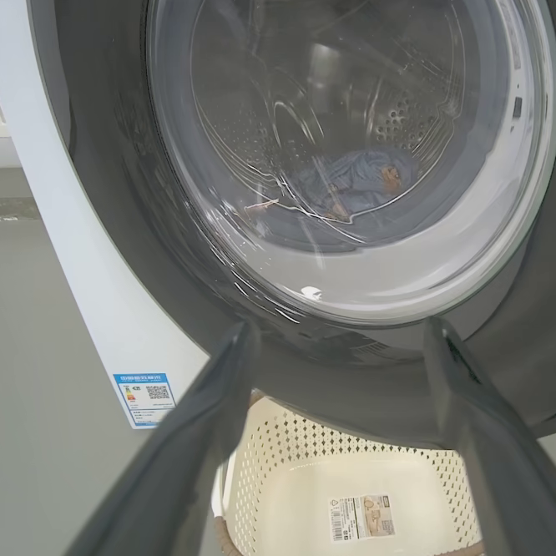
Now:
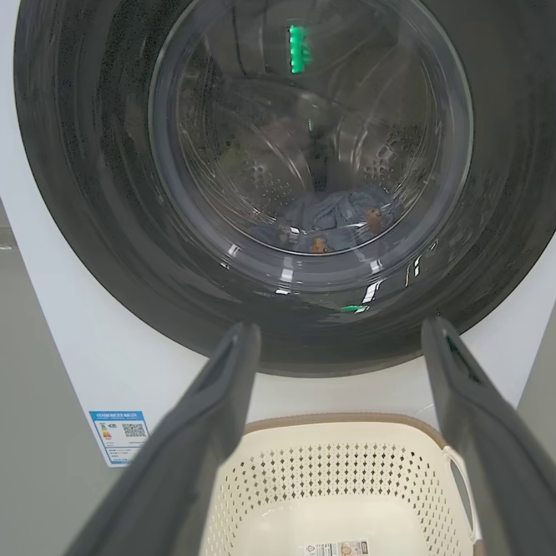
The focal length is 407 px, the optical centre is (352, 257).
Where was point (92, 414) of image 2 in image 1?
[116, 377]
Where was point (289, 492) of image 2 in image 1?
[311, 450]
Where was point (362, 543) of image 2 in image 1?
[384, 497]
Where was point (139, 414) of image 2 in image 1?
[162, 376]
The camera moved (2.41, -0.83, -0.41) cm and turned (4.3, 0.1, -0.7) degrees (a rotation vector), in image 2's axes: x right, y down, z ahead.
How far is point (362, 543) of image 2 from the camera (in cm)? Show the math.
In image 1: (384, 497)
Lens distortion: small
With the camera's turn undone = (384, 497) rotated by (-4.3, -0.1, 0.7) degrees = (382, 541)
Parallax in x = 382 - 362 = 20 px
Pixels from centre = 382 - 352 = 30 px
Depth = (focal length * move right - pixels from centre * move ahead) / parallax = (407 * 2.41 - 30 * (-0.41)) / 20 = (980.87 - (-12.3)) / 20 = 993.17 / 20 = 49.7 cm
